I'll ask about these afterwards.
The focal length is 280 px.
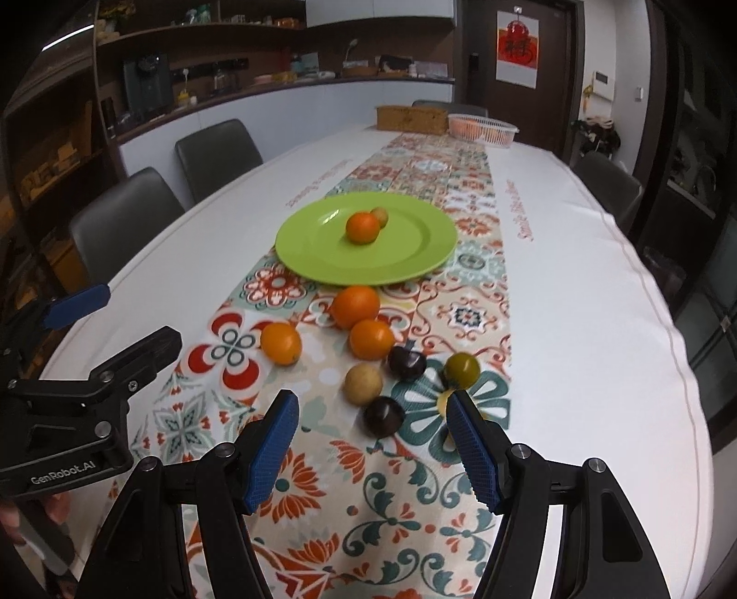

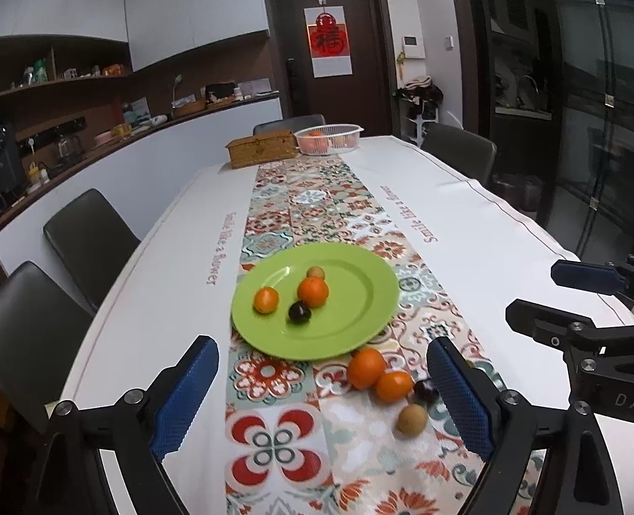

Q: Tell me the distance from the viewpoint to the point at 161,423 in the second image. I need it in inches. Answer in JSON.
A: {"answer_in": 2.5}
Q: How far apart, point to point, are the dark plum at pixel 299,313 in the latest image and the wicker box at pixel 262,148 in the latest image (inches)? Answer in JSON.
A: {"answer_in": 32.6}
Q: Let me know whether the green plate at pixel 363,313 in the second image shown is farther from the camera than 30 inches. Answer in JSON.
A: {"answer": false}
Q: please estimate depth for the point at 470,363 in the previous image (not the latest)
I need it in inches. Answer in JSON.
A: {"answer_in": 7.6}
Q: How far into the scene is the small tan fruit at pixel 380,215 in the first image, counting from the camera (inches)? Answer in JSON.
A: {"answer_in": 13.4}
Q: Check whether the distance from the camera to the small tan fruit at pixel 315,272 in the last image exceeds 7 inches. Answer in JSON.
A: {"answer": true}
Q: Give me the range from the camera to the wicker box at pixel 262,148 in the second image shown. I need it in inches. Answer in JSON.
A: {"answer_in": 38.8}
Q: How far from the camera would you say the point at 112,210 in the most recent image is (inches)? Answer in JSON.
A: {"answer_in": 37.5}
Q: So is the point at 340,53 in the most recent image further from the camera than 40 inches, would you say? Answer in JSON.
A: {"answer": true}
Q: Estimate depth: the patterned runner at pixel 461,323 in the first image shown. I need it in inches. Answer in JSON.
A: {"answer_in": 9.8}
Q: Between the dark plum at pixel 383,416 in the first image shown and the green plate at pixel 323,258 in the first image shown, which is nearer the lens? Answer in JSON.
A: {"answer": "dark plum"}
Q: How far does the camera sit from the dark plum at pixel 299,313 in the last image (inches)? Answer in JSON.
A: {"answer_in": 12.9}
